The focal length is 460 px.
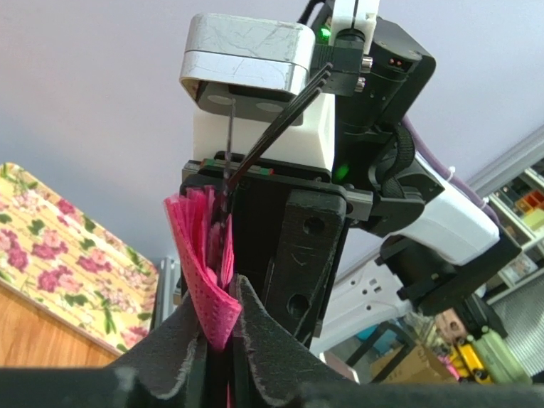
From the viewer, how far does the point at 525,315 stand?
4282 millimetres

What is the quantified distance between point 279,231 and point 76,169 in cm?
60.4

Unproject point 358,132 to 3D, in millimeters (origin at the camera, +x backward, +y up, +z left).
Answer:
(-265, 39, -47)

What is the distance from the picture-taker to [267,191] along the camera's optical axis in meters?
0.200

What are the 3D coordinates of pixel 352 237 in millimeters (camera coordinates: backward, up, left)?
(-861, -63, -143)

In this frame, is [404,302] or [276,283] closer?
[276,283]

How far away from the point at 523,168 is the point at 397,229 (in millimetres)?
627

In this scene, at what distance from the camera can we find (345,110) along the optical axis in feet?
0.822

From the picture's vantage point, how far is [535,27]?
713mm

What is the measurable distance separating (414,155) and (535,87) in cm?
58.2

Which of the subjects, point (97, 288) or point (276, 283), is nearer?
point (276, 283)

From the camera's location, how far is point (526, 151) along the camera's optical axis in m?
0.812

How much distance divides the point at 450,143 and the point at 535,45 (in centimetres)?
17.8

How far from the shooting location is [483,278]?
49.8 cm

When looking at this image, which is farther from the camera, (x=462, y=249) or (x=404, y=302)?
(x=404, y=302)

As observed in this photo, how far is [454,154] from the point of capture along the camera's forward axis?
0.818 meters

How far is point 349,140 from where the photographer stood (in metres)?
0.273
